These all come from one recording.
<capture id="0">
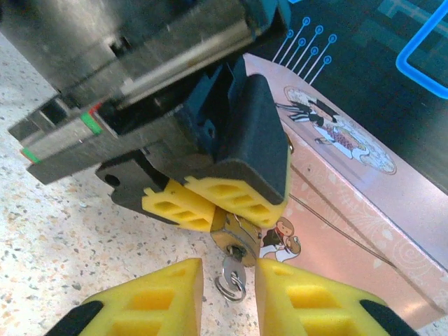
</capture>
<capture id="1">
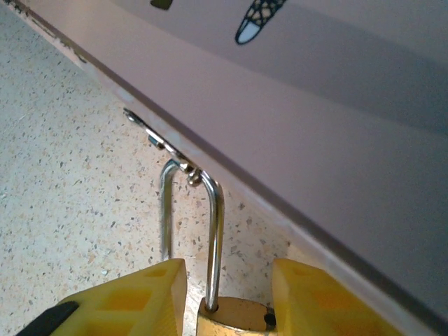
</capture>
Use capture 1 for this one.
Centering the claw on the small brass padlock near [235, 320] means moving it 0.1 inches right and 0.6 inches down.
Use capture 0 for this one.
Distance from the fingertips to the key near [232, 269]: 1.3 inches.
